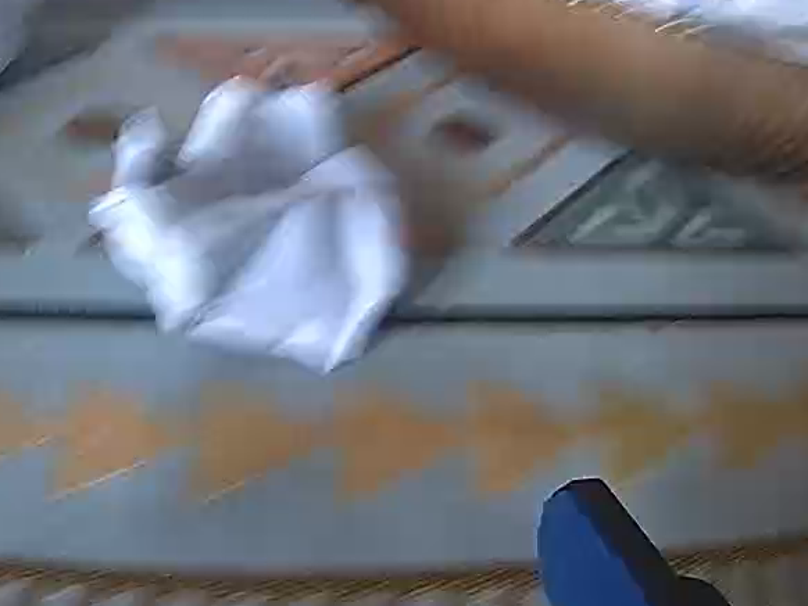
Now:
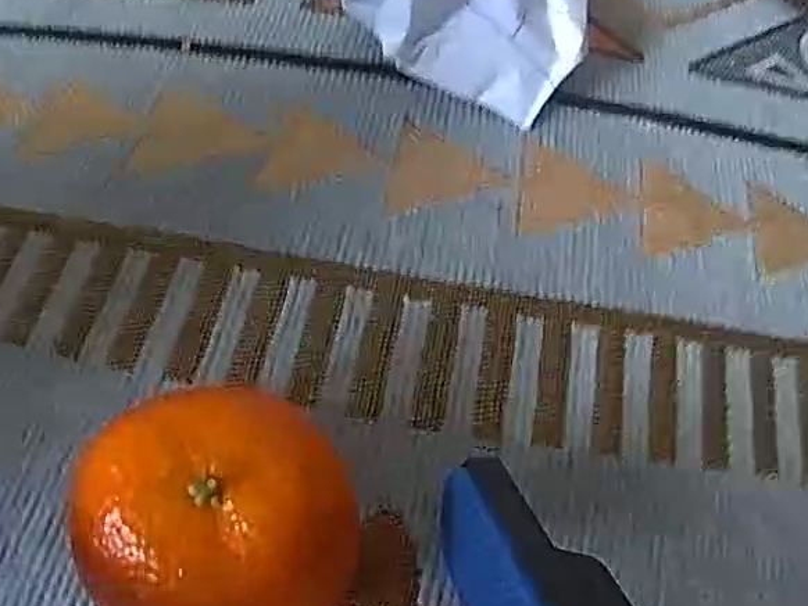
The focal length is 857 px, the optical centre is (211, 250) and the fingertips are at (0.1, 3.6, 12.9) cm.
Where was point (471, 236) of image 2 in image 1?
[293, 510]
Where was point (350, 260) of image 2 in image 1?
[168, 558]
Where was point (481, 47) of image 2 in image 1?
[275, 303]
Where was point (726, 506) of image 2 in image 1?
out of view
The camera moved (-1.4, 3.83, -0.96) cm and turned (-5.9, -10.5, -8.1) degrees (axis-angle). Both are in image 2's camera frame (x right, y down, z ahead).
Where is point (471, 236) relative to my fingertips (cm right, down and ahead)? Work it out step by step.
Same point in image 1: (293, 510)
Lens distortion: small
With the camera's turn undone = (293, 510) rotated by (5.9, 10.5, 8.1) degrees = (419, 443)
Disparity in y = 443 - 236 = 207 px
Pixels from centre = 443 - 250 = 193 px
Depth = (focal length * move down - pixels from centre * move ahead) / disparity = (857 * 3.83 - 193 * (-0.96)) / 207 = (3282.31 - (-185.28)) / 207 = 3467.59 / 207 = 16.8 cm
Right of the camera = (x - centre x) * depth / focal length = (471 - 211) * 16.8 / 857 = 5.1 cm
Down from the camera = (y - centre y) * depth / focal length = (236 - 250) * 16.8 / 857 = -0.3 cm
Offset = (right, down, depth) - fingertips = (5.1, -0.3, 16.8) - (0.1, 3.6, 12.9) = (5.0, -3.9, 3.9) cm
If I closed now, would that point be between the fingertips? no
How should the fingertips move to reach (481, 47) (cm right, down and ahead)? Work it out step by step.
Same point in image 1: (275, 303)
Lens distortion: large, but it has little effect on this depth
With the camera's turn undone = (275, 303) rotated by (5.9, 10.5, 8.1) degrees = (434, 235)
Disparity in y = 235 - 47 = 188 px
Pixels from centre = 235 - 250 = -15 px
Depth = (focal length * move down - pixels from centre * move ahead) / disparity = (857 * 3.83 - (-15) * (-0.96)) / 188 = (3282.31 - 14.4) / 188 = 3267.91 / 188 = 17.4 cm
Right of the camera: about 5.8 cm
Down from the camera: about -4.4 cm
Offset = (right, down, depth) - fingertips = (5.8, -4.4, 17.4) - (0.1, 3.6, 12.9) = (5.7, -8.0, 4.5) cm
If I closed now, would that point be between the fingertips? no
